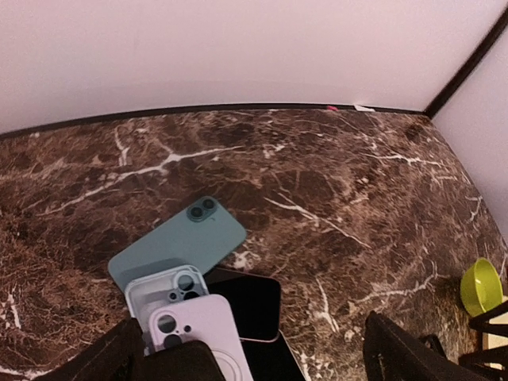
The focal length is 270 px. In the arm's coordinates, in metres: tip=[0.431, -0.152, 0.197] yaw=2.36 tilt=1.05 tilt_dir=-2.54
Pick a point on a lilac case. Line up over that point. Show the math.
Lilac case: pixel (202, 333)
Going straight down, the gripper lands at: (205, 345)
Gap right in the picture ≈ -0.003 m
Gap up in the picture ≈ 0.011 m
Picture right, in the arm's axes = (cos(yaw), sin(yaw)) = (cos(2.36), sin(2.36)) = (-0.710, 0.704)
Picture up, in the arm's axes = (-sin(yaw), cos(yaw)) = (-0.704, -0.710)
Move = gap right × picture right + gap up × picture up = -0.003 × (-0.710, 0.704) + 0.011 × (-0.704, -0.710) = (-0.006, -0.010) m
Goal = tip + move = (0.431, -0.152) + (-0.006, -0.010) = (0.425, -0.162) m
Distance to move = √((-0.006)² + (-0.010)²) = 0.012 m
Lined up before moving (within 0.02 m)? 0.012 < 0.02, so yes
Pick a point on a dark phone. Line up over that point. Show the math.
Dark phone: pixel (252, 305)
Going straight down, the gripper lands at: (205, 345)
Gap right in the picture ≈ 0.050 m
Gap up in the picture ≈ 0.044 m
Picture right, in the arm's axes = (cos(yaw), sin(yaw)) = (cos(2.36), sin(2.36)) = (-0.710, 0.704)
Picture up, in the arm's axes = (-sin(yaw), cos(yaw)) = (-0.704, -0.710)
Move = gap right × picture right + gap up × picture up = 0.050 × (-0.710, 0.704) + 0.044 × (-0.704, -0.710) = (-0.066, 0.004) m
Goal = tip + move = (0.431, -0.152) + (-0.066, 0.004) = (0.365, -0.148) m
Distance to move = √((-0.066)² + 0.004²) = 0.066 m
Lined up before moving (within 0.02 m)? 0.066 ≥ 0.02, so no
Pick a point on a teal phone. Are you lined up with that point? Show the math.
Teal phone: pixel (178, 243)
Going straight down, the gripper lands at: (205, 345)
Gap right in the picture ≈ -0.029 m
Gap up in the picture ≈ 0.103 m
Picture right, in the arm's axes = (cos(yaw), sin(yaw)) = (cos(2.36), sin(2.36)) = (-0.710, 0.704)
Picture up, in the arm's axes = (-sin(yaw), cos(yaw)) = (-0.704, -0.710)
Move = gap right × picture right + gap up × picture up = -0.029 × (-0.710, 0.704) + 0.103 × (-0.704, -0.710) = (-0.052, -0.094) m
Goal = tip + move = (0.431, -0.152) + (-0.052, -0.094) = (0.379, -0.246) m
Distance to move = √((-0.052)² + (-0.094)²) = 0.107 m
Lined up (within 0.02 m)? 0.107 ≥ 0.02, so no
